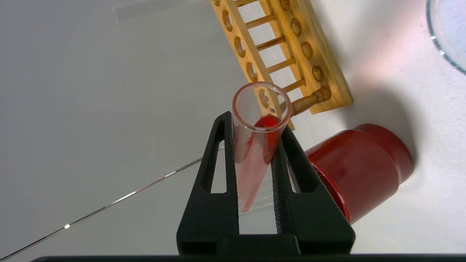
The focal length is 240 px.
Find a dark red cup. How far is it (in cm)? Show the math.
Position in the image: (364, 163)
Edge pixels: (343, 130), (386, 199)
Span in pixels = sqrt((386 - 343)^2 + (199 - 130)^2) = 81 px
Real span ≈ 7.3 cm
Depth = focal length * real span / span in pixels = 240 * 7.3 / 81 = 21.6 cm
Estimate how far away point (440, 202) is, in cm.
21.4
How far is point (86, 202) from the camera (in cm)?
38.2
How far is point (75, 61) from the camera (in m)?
0.385
